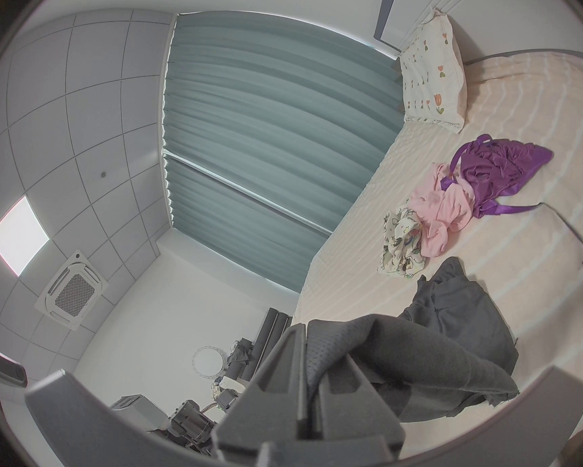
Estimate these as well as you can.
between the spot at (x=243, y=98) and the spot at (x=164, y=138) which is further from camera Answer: spot at (x=164, y=138)
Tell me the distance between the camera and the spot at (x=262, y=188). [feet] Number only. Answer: 6.6
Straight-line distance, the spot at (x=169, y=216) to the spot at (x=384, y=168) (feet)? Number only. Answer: 11.4
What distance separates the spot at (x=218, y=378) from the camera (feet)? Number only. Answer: 6.4
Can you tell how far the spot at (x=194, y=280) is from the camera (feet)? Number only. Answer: 9.7
